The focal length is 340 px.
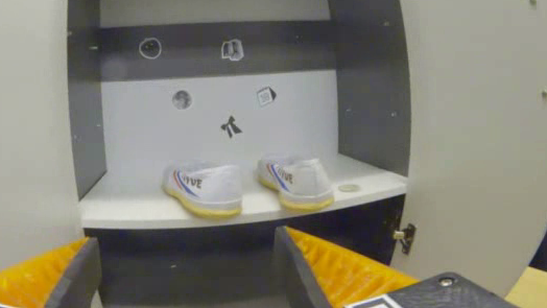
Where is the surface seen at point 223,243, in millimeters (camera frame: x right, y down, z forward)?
(-101, 239, 747)

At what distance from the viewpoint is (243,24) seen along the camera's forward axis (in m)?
0.658

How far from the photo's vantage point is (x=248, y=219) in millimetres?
458

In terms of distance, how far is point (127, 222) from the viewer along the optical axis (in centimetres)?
41.8

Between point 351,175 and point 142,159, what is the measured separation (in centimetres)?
42.5

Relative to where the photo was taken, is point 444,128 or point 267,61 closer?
point 444,128

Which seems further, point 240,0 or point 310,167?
point 240,0

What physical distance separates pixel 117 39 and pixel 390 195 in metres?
0.617

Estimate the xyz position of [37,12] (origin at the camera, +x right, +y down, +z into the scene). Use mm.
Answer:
(-226, -148, 234)

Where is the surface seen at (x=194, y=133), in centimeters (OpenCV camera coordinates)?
(-16.6, -4.9, 69.2)

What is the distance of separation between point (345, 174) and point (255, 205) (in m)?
0.195

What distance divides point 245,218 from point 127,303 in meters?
0.298

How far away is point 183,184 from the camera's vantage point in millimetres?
459

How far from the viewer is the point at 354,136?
27.75 inches

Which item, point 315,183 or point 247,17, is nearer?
point 315,183

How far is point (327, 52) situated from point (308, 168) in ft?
1.398

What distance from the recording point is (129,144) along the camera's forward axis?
0.660m

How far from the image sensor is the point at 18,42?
0.208 metres

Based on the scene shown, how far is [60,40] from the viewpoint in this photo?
0.996 ft

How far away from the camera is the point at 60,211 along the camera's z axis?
1.056ft

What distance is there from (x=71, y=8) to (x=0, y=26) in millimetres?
266
